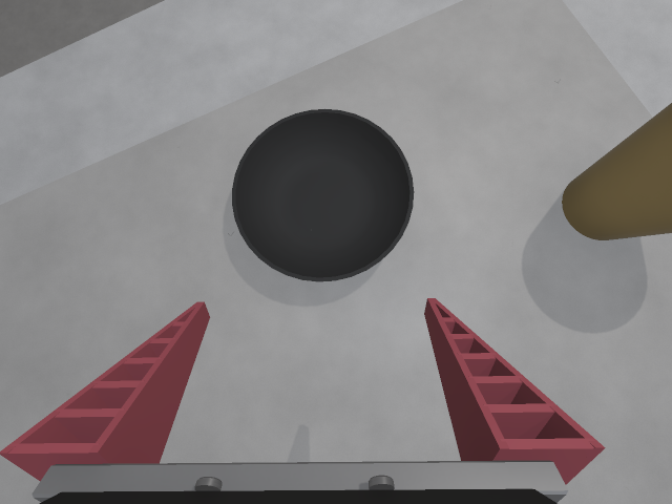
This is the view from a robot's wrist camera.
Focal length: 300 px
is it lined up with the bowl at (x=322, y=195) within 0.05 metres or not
yes
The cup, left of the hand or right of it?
right
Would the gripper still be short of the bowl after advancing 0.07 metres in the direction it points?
yes
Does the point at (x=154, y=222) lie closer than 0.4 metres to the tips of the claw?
yes
